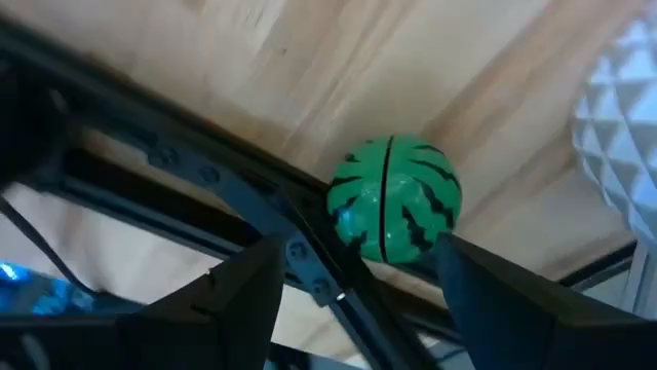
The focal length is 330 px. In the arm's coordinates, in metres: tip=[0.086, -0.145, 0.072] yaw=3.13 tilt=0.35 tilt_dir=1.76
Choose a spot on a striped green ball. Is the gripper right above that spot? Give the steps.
Striped green ball: at (395, 200)
Going straight down, the gripper lands at: (347, 167)
Offset right in the image ≈ 0.018 m
Offset up in the image ≈ -0.005 m
Image right, in the arm's axes = (cos(yaw), sin(yaw)) = (cos(3.13), sin(3.13)) = (-1.000, 0.012)
Image up, in the arm's axes = (-sin(yaw), cos(yaw)) = (-0.012, -1.000)
Move = offset right × image right + offset up × image up = 0.018 × (-1.000, 0.012) + (-0.005) × (-0.012, -1.000) = (-0.018, 0.005) m
New position = tip + move = (0.086, -0.145) + (-0.018, 0.005) = (0.068, -0.140) m
Length of the move = √((-0.018)² + 0.005²) = 0.019 m
Lined up (within 0.02 m)? 0.019 < 0.02, so yes
